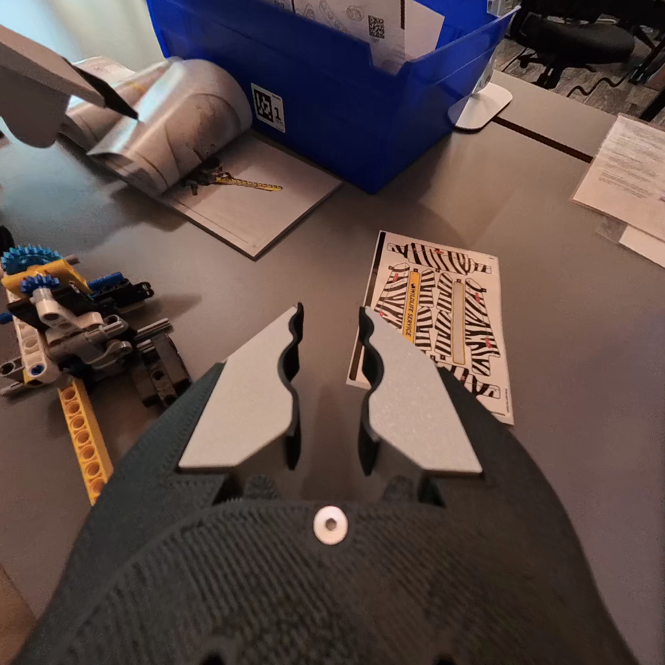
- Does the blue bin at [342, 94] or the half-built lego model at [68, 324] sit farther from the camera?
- It would be the blue bin.
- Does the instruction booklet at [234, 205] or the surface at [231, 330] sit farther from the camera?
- It would be the instruction booklet at [234, 205].
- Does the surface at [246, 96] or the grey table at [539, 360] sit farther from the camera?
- It would be the surface at [246, 96].
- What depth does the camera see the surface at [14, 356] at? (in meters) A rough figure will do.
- Depth: 0.16 meters.
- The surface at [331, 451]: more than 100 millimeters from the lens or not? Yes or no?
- yes
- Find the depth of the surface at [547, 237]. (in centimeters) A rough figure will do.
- About 27 centimeters.
